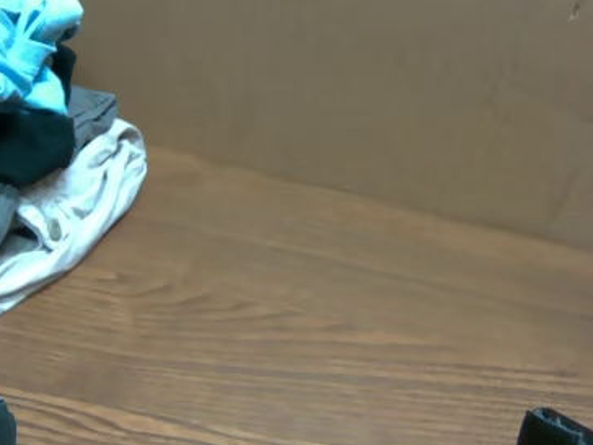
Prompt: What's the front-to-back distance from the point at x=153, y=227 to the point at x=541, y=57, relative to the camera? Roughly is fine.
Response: 11 centimetres

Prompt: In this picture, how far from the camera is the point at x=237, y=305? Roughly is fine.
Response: 39 centimetres

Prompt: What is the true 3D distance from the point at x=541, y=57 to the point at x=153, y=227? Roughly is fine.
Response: 43 centimetres

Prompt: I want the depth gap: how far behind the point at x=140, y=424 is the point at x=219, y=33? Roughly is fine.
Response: 27 centimetres

